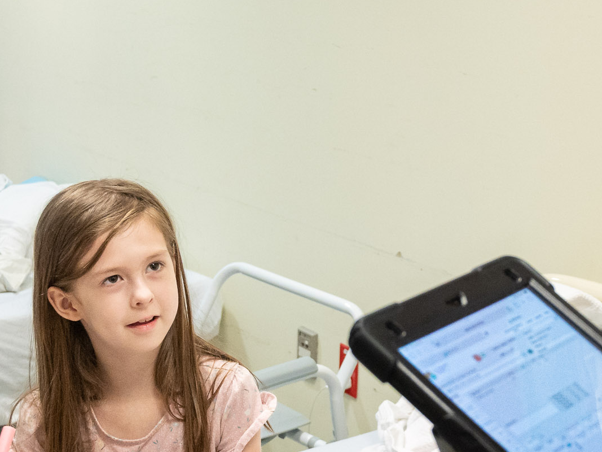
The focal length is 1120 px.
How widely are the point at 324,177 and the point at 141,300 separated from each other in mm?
1461

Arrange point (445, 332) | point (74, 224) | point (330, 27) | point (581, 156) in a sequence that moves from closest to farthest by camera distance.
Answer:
point (445, 332)
point (74, 224)
point (581, 156)
point (330, 27)

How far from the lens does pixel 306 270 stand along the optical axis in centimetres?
308

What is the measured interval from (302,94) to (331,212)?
1.07 feet

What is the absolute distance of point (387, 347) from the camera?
0.82m

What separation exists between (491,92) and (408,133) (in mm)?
284

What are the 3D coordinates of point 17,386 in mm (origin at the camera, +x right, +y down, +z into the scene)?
(-757, 433, 3094)

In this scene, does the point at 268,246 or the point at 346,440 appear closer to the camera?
the point at 346,440

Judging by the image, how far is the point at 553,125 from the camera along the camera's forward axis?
2.36 meters

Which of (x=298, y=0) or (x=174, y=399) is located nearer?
(x=174, y=399)

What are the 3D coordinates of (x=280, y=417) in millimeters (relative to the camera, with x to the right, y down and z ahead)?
(-47, 468, 2741)

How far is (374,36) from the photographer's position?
9.10 ft

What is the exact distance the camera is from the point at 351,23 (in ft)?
9.29

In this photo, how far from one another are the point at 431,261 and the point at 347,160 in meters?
0.38

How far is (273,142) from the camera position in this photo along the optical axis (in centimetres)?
313

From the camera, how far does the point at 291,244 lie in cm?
312

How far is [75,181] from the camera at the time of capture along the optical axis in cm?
407

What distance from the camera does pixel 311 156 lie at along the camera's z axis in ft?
9.86

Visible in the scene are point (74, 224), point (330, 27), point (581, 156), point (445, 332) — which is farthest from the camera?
point (330, 27)

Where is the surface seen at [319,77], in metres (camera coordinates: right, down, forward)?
(0.05, -0.38, 2.95)

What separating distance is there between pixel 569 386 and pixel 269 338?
2401mm

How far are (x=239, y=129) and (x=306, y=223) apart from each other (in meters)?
0.38

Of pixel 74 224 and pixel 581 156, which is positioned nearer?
pixel 74 224
